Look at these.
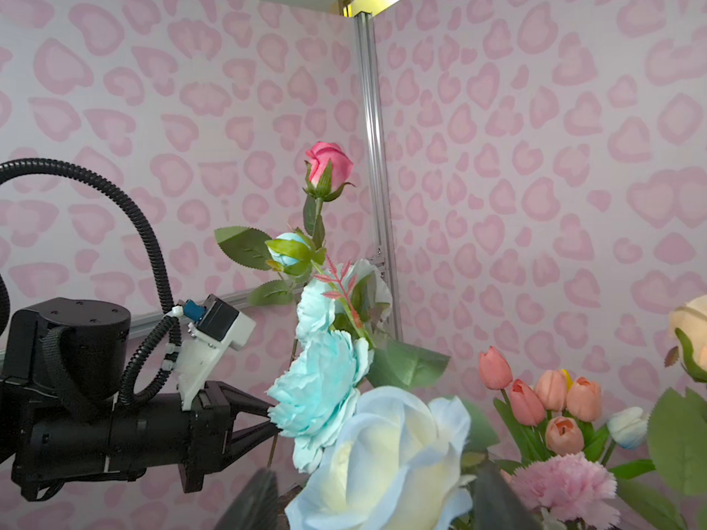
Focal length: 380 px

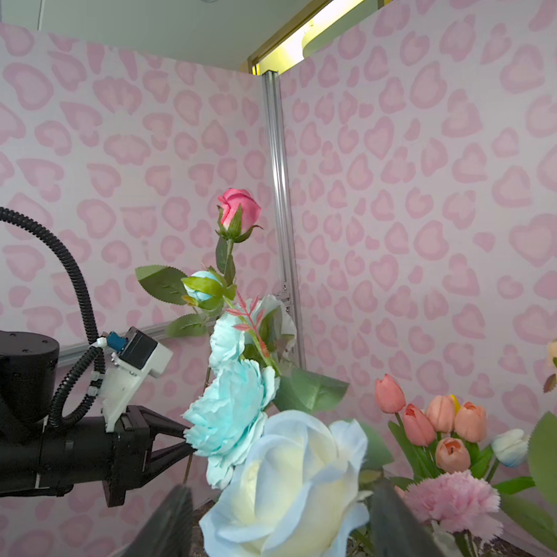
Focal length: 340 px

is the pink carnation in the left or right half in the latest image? right
